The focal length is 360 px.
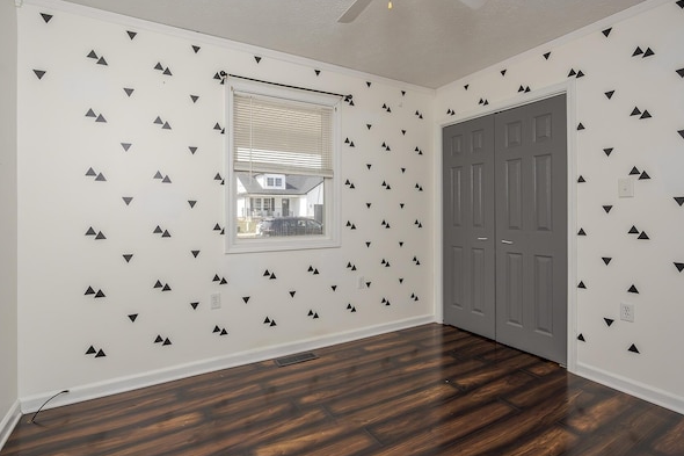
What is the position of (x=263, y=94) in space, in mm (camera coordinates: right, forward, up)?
(-651, 3002, 1110)

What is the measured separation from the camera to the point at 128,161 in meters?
2.53

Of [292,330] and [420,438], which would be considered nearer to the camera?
[420,438]

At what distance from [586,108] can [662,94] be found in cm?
44

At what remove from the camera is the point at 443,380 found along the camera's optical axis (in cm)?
263

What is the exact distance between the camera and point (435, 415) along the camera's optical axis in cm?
217

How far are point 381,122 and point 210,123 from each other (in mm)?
1659

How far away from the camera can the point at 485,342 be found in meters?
3.36

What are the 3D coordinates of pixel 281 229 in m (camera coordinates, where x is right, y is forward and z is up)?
(-0.54, 3.23, -0.01)

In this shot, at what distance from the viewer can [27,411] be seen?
2.22 m

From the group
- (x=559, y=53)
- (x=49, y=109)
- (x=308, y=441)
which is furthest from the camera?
(x=559, y=53)

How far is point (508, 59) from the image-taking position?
3.17 m

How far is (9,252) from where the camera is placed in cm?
209

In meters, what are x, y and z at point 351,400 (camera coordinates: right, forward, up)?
(0.06, 2.36, -1.13)

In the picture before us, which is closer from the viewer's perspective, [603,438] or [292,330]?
[603,438]

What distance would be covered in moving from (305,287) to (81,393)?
1.73 metres

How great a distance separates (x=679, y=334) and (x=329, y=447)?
2238 mm

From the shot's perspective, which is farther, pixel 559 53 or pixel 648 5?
pixel 559 53

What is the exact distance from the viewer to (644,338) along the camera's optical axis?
239 centimetres

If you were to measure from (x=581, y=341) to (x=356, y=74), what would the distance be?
294cm

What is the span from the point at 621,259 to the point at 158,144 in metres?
3.38

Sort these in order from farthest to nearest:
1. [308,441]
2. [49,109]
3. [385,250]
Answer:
[385,250], [49,109], [308,441]

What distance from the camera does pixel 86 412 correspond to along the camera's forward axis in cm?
224
